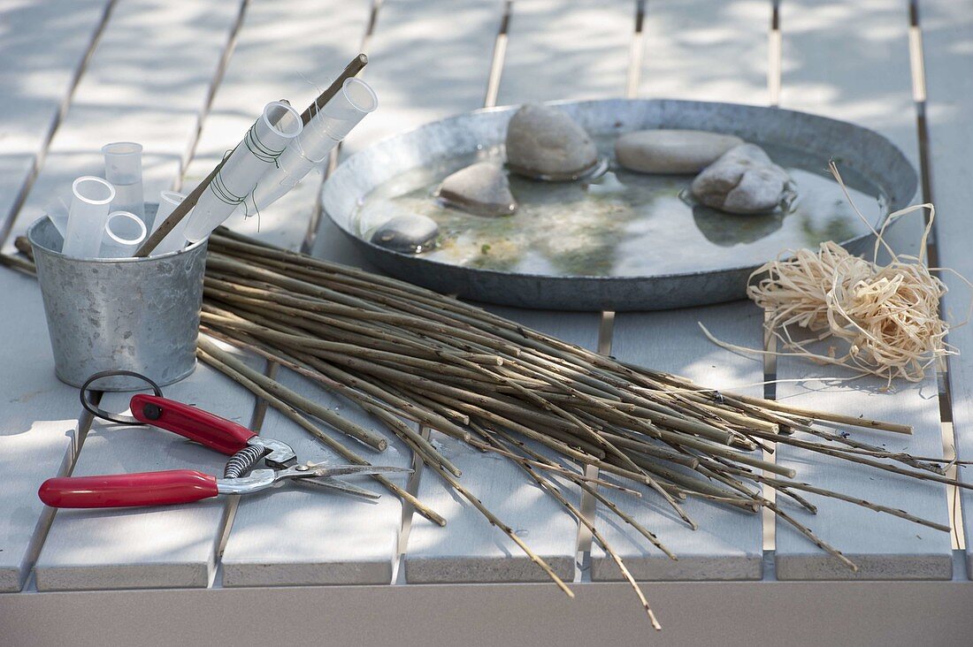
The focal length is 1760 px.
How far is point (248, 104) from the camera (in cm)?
140.1
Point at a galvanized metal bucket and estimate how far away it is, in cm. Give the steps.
Pixel: (118, 312)
Opposite edges: (41, 285), (195, 336)
Size in pixels = sqrt((195 - 41)**2 + (336 - 285)**2) = 162 px
Real size ~ 8.9 cm
Depth = focal length * real size / size in pixels = 1760 * 8.9 / 162 = 96.7 cm
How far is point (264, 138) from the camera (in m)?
0.906
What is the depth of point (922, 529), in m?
0.884
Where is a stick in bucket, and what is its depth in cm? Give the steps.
Pixel: (211, 176)
Opposite edges: (135, 252), (367, 57)
Size in pixels = sqrt((367 - 135)**2 + (252 - 57)**2) = 303 px
Real size ~ 16.2 cm
Depth = focal length * real size / size in pixels = 1760 * 16.2 / 303 = 94.1 cm
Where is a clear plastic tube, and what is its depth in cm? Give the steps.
Pixel: (244, 168)
Opposite edges: (187, 239), (291, 107)
Size in pixels = sqrt((291 - 187)**2 + (239 - 107)**2) = 168 px
Real size ~ 8.8 cm
Depth = focal length * real size / size in pixels = 1760 * 8.8 / 168 = 92.2 cm
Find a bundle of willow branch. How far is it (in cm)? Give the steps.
Pixel: (514, 398)
Opposite edges: (204, 305), (946, 527)
Size in pixels = sqrt((946 - 204)**2 + (527 - 305)**2) = 774 px
Real size ~ 42.2 cm
Depth = focal length * real size / size in pixels = 1760 * 42.2 / 774 = 96.0 cm
